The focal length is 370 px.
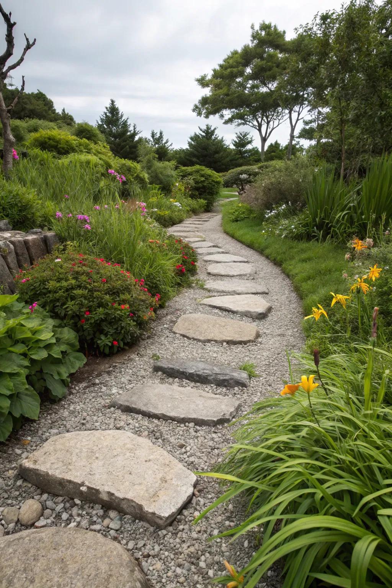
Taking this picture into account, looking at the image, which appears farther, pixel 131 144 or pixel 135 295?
pixel 131 144

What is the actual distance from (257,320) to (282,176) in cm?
508

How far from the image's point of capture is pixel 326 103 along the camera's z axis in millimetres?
7805

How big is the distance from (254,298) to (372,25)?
5.59 metres

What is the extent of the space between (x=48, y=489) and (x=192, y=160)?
2126 centimetres

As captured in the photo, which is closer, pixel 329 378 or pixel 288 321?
pixel 329 378

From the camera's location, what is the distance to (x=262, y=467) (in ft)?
4.69

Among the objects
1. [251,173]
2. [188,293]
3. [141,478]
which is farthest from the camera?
[251,173]

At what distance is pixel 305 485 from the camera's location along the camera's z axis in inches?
50.8

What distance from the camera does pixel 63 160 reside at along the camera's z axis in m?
6.18

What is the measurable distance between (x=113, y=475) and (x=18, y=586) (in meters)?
0.53

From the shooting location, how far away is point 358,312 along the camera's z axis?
2.57 meters

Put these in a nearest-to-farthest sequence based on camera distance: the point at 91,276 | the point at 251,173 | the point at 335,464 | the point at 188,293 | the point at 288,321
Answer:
the point at 335,464 → the point at 91,276 → the point at 288,321 → the point at 188,293 → the point at 251,173

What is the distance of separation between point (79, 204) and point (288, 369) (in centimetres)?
346

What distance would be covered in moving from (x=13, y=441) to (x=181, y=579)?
1212 mm

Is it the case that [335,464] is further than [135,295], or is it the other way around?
[135,295]

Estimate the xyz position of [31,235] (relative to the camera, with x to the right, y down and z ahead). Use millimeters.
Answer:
(-1684, -599, 3844)

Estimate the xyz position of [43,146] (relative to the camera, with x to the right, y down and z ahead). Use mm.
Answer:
(-3160, -3056, 7754)

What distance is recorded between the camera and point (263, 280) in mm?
5203

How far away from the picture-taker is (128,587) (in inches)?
47.9

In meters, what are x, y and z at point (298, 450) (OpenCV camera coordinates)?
(0.38, 0.58, 1.38)

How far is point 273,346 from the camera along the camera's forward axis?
322 cm

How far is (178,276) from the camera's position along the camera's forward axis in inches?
199
